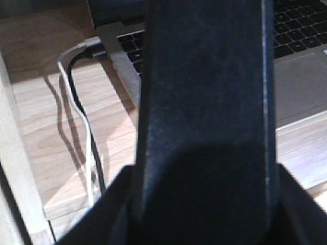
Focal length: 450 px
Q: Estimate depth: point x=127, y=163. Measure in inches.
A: ~16.8 inches
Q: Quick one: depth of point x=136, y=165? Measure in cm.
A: ~10.2 centimeters
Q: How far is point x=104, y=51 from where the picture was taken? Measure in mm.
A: ~525 millimeters
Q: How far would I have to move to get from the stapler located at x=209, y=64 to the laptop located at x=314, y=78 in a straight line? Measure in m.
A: ~0.411 meters
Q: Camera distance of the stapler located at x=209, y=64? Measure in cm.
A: ~10.4 centimeters
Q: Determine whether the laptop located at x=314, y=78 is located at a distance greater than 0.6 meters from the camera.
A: No
